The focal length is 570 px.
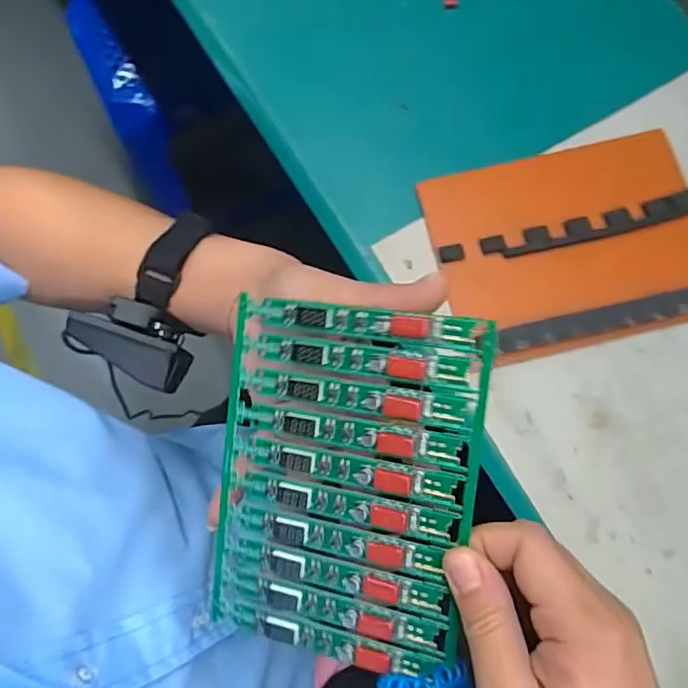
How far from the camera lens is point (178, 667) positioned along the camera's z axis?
0.982 feet

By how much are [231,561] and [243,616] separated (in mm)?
28

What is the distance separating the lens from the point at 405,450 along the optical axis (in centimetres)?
25.0

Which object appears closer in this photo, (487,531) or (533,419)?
(487,531)

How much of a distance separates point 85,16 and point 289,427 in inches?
31.64

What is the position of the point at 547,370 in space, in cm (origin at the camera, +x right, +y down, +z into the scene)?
(12.3, 1.6, 34.5)

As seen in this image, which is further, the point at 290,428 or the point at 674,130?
the point at 674,130

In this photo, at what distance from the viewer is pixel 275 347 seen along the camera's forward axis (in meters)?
0.272

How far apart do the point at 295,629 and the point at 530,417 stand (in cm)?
17.6

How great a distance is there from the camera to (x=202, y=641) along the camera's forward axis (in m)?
0.324

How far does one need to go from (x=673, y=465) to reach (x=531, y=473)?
0.266ft

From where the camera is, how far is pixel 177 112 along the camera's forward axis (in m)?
0.816

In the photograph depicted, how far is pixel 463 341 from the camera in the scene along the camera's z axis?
242 millimetres

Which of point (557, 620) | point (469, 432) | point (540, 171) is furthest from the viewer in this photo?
point (540, 171)

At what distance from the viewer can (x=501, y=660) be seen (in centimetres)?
21.6

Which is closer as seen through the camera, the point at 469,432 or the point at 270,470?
the point at 469,432

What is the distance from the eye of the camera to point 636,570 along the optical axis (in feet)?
1.031

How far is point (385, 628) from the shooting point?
0.257 m

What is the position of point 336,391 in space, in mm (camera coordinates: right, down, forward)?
(-3, 22, 262)

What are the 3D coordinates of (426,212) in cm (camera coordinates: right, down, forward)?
(5.4, -8.5, 37.4)

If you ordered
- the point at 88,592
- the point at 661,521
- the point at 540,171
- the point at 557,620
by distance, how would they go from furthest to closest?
the point at 540,171 > the point at 661,521 > the point at 88,592 > the point at 557,620

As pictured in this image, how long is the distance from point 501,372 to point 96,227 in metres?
0.261

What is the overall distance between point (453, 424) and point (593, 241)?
188mm
